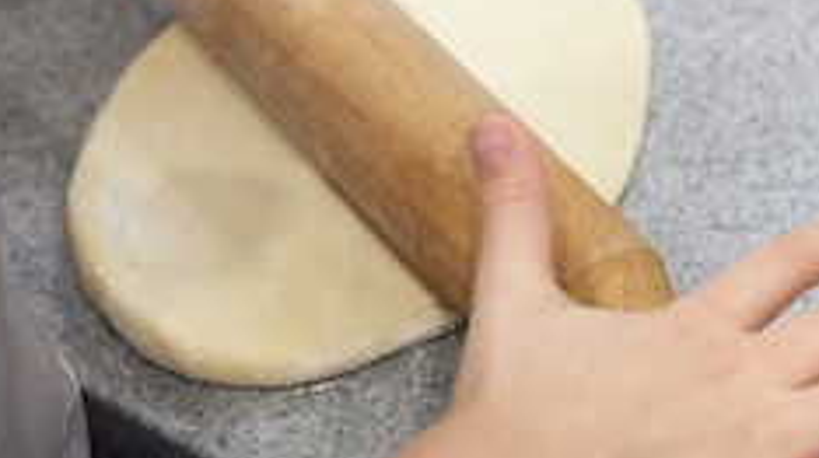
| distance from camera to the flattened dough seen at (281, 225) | 92cm. |
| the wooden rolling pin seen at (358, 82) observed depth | 89cm. |
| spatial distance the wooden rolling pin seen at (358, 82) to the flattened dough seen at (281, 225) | 6cm. |
